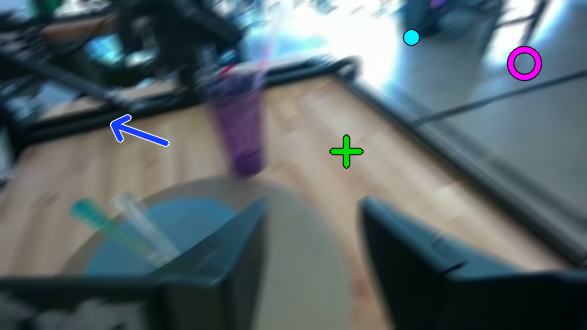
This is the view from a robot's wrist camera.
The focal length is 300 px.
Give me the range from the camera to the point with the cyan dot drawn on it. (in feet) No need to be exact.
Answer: 11 feet.
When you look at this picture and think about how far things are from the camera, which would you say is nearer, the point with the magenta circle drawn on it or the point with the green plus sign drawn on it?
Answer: The point with the green plus sign drawn on it.
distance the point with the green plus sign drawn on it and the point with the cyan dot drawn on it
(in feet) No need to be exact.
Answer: 11 feet.
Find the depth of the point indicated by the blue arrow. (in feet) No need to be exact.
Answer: 2 feet.
